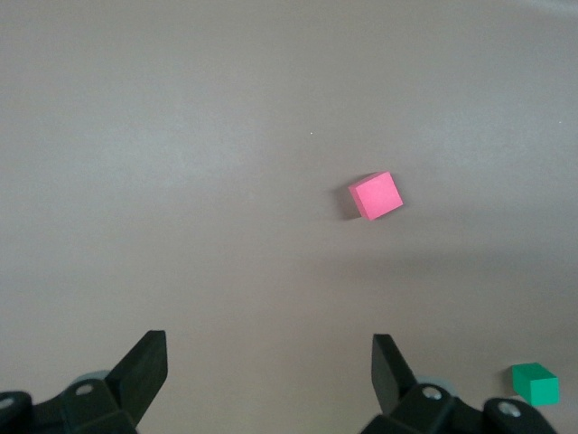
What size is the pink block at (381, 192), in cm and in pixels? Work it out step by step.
Actual size ≈ 6.6 cm
Opposite edges: (357, 205), (395, 186)
Size in pixels = sqrt((395 - 357)^2 + (205 - 186)^2) = 42 px
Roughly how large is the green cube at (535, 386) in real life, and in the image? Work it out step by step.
Actual size ≈ 7.3 cm
Opposite edges: (534, 362), (537, 405)
Size in pixels = sqrt((537 - 534)^2 + (405 - 362)^2) = 43 px
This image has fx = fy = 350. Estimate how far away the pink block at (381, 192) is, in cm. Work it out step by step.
Distance = focal length * actual size / size in pixels = 350 * 6.6 / 42 = 55.0 cm
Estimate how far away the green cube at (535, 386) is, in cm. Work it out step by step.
Distance = focal length * actual size / size in pixels = 350 * 7.3 / 43 = 59.4 cm
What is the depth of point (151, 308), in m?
0.635
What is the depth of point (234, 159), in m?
0.604
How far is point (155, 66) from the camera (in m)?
0.583
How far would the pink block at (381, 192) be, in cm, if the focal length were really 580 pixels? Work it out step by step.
Distance = focal length * actual size / size in pixels = 580 * 6.6 / 42 = 91.1 cm
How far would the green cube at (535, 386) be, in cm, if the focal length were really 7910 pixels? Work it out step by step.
Distance = focal length * actual size / size in pixels = 7910 * 7.3 / 43 = 1342.9 cm
